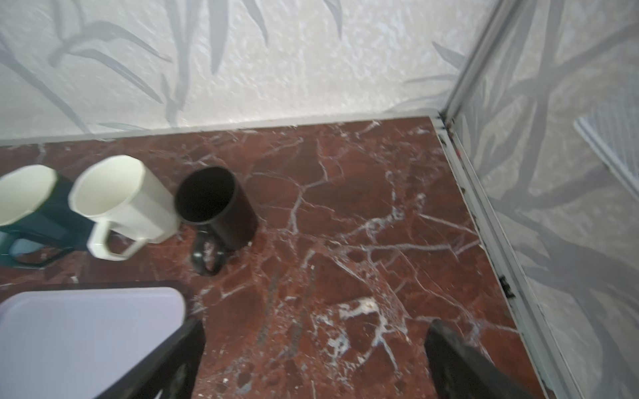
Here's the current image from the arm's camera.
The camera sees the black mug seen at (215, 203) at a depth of 33 centimetres.
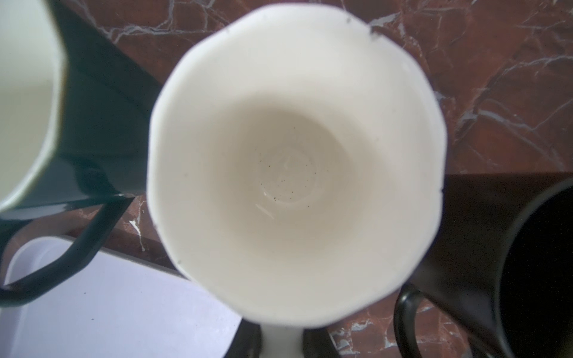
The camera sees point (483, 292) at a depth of 8 centimetres.
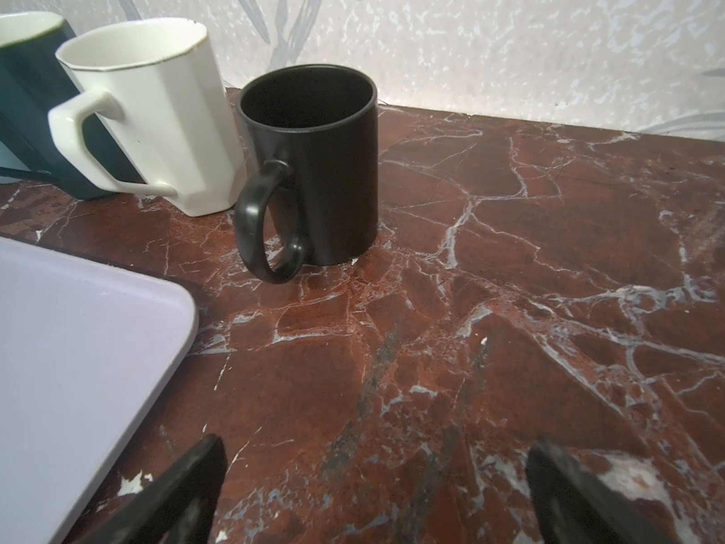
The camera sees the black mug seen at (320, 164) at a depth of 17 centimetres.
